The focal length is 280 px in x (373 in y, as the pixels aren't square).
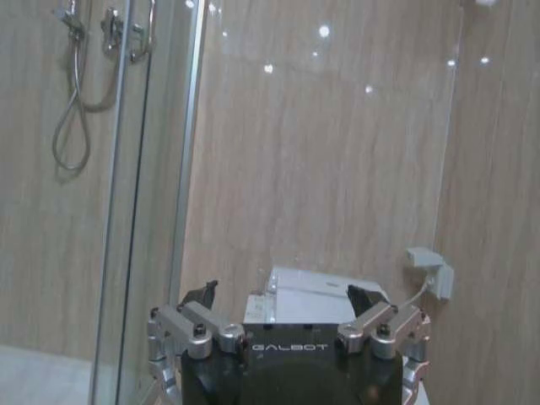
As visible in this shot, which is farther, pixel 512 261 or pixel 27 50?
pixel 27 50

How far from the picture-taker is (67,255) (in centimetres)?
108.7

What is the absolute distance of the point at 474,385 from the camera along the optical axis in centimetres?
84.9

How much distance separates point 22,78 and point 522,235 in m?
1.738

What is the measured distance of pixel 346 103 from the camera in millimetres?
1110

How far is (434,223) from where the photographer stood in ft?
3.541

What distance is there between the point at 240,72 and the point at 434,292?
99.4 cm

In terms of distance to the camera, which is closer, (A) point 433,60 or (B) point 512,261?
(B) point 512,261

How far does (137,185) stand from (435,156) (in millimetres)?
1087

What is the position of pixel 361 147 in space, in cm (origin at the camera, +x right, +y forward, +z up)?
(36.9, 110.5, 19.0)

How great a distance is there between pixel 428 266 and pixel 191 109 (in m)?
1.007

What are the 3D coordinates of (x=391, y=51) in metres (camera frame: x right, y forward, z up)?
(0.497, 1.108, 0.484)

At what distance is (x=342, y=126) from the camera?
1107mm

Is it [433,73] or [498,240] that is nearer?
[498,240]

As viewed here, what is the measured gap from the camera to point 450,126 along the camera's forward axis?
1097mm

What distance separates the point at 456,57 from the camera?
110.7 centimetres

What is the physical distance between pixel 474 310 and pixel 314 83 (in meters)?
0.825

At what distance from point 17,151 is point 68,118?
0.221 metres

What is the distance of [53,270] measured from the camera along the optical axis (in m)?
1.091

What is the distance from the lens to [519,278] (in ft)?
2.436

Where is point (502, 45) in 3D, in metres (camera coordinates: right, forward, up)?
(0.765, 0.889, 0.406)
